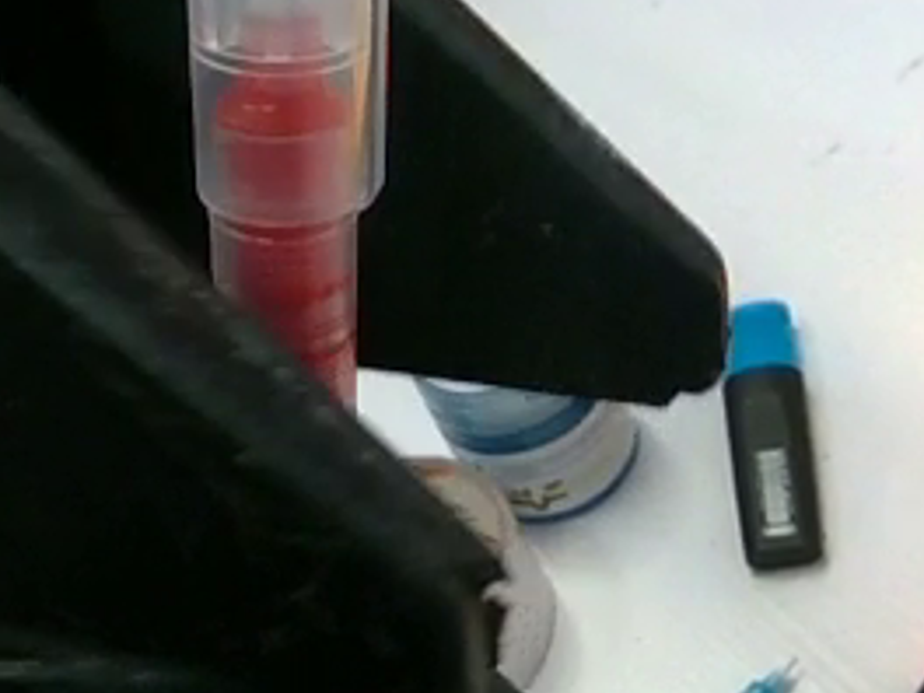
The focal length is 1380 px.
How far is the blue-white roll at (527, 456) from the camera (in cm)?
48.8
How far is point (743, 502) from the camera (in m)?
0.44
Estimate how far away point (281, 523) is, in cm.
7.6
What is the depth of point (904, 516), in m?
0.43
